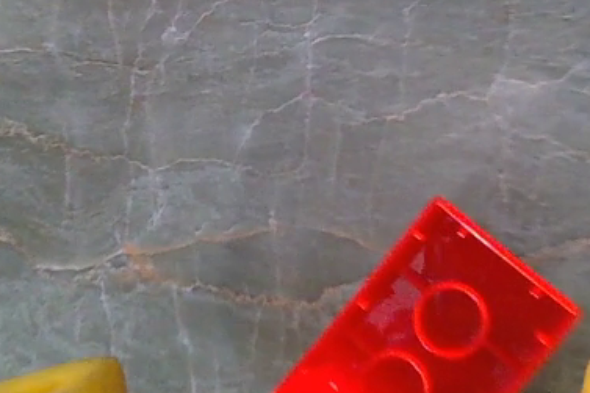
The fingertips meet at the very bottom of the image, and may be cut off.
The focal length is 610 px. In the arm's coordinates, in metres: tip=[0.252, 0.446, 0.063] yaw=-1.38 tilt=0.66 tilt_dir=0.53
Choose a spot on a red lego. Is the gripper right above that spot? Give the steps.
Red lego: at (445, 334)
Spot straight below the gripper: (378, 368)
Offset right in the image ~ 0.013 m
Offset up in the image ~ 0.007 m
Image right, in the arm's axes = (cos(yaw), sin(yaw)) = (cos(-1.38), sin(-1.38)) = (0.190, -0.982)
Image up, in the arm's axes = (-sin(yaw), cos(yaw)) = (0.982, 0.190)
Move = offset right * image right + offset up * image up = 0.013 * (0.190, -0.982) + 0.007 * (0.982, 0.190) = (0.009, -0.011) m
New position = tip + move = (0.252, 0.446) + (0.009, -0.011) = (0.261, 0.435) m
Distance to move = sqrt(0.009**2 + (-0.011)**2) = 0.014 m
Lined up (within 0.02 m)? 0.014 < 0.02, so yes
